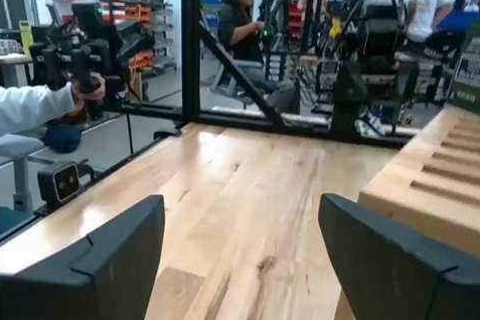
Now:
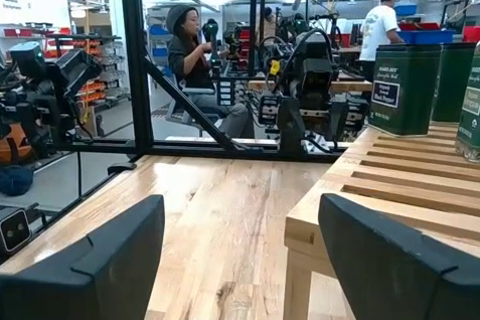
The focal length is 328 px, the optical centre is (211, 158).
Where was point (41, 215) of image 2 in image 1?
[90, 171]
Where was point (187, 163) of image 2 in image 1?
[233, 134]
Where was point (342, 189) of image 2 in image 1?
[421, 169]
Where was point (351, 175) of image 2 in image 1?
[431, 155]
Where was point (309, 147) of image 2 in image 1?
[363, 129]
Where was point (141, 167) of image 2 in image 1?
[186, 134]
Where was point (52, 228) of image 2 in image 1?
[99, 185]
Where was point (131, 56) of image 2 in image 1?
[185, 19]
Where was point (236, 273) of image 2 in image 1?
[279, 248]
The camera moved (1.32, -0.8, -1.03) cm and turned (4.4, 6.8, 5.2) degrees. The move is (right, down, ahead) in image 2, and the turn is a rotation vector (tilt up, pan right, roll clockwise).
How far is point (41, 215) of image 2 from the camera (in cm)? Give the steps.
Same point in image 1: (90, 171)
Lens distortion: small
With the camera's turn undone = (90, 171) rotated by (-4.4, -6.8, -5.2) degrees = (45, 211)
Shift in x = 45 − 41 = 4 px, too small to triangulate
Depth by eye ≈ 49.7 cm
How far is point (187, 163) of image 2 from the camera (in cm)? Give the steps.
Same point in image 1: (233, 134)
Lens distortion: small
With the camera's turn undone = (233, 134) rotated by (-4.4, -6.8, -5.2) degrees = (193, 159)
Shift in x = 193 − 187 = 6 px, too small to triangulate
Depth by eye ≈ 74.9 cm
